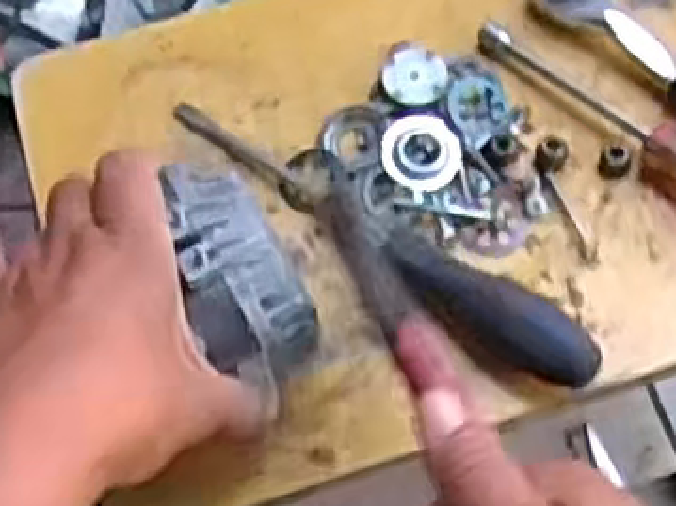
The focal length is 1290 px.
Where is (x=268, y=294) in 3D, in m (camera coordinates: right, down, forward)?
(-0.024, 0.015, 0.459)

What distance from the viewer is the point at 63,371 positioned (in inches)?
15.58

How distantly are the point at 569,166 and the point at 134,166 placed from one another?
0.641 feet

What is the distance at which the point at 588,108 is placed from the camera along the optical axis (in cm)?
56.4

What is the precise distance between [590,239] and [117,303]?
0.698 feet

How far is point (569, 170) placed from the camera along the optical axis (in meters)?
0.556

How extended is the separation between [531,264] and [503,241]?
1.6cm

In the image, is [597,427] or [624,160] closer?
[624,160]

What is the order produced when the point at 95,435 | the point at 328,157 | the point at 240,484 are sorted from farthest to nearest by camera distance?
the point at 328,157
the point at 240,484
the point at 95,435

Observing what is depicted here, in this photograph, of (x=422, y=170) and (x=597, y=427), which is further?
(x=597, y=427)

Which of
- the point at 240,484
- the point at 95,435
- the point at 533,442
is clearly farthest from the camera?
the point at 533,442

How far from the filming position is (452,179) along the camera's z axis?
554 millimetres

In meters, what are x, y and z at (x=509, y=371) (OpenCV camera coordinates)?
(0.067, 0.047, 0.508)

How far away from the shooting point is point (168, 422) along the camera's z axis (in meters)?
0.418

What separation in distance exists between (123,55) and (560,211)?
21.4cm

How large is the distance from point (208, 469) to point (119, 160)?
12.7 cm

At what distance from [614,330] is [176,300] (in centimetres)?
18.6

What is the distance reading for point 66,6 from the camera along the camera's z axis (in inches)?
41.46

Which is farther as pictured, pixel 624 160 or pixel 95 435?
pixel 624 160

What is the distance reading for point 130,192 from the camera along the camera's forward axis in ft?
1.505

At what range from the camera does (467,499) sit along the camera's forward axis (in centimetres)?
38.1

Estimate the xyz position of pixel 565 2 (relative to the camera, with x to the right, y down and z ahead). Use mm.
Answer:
(103, -113, 576)

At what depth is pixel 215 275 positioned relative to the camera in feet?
1.496
